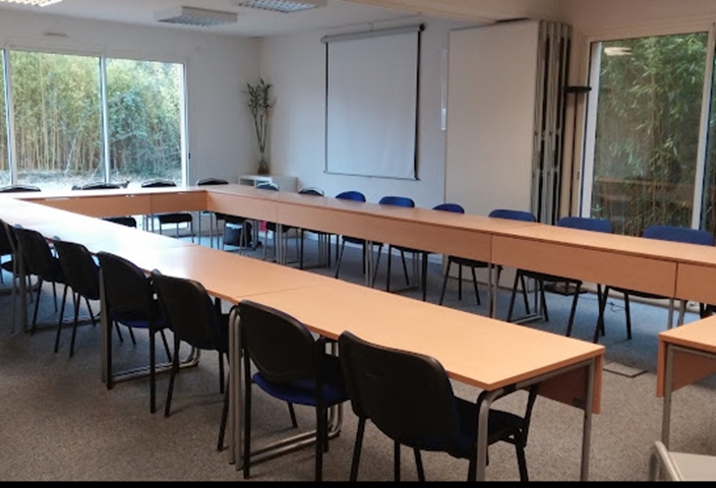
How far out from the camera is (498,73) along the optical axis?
6.51 metres

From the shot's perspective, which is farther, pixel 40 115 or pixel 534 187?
pixel 40 115

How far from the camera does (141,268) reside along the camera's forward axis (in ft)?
12.1

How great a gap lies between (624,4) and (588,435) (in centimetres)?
490

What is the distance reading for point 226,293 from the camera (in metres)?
3.23

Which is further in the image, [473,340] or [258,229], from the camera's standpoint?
[258,229]

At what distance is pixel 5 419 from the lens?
3.51 m

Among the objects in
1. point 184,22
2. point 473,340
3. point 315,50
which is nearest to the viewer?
point 473,340

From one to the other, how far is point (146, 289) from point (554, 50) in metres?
4.48

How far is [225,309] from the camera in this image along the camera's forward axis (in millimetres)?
5590

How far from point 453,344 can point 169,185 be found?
645 cm

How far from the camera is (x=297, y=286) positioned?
3.43m

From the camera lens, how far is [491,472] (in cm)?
300

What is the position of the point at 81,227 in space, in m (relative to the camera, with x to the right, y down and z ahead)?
(-1.99, -0.12, 5.07)

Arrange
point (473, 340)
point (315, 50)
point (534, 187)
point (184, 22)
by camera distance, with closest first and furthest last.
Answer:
point (473, 340)
point (534, 187)
point (184, 22)
point (315, 50)

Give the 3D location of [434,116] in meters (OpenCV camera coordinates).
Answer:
(0.86, -1.43, 7.88)

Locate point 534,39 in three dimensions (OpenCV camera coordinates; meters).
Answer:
(1.55, -1.80, 6.20)

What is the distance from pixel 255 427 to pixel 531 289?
3717mm

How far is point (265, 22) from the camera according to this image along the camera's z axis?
340 inches

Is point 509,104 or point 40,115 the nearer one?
point 509,104

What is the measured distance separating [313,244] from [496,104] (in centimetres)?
344

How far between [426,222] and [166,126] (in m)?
5.46

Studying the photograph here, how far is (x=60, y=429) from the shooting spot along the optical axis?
3393 millimetres
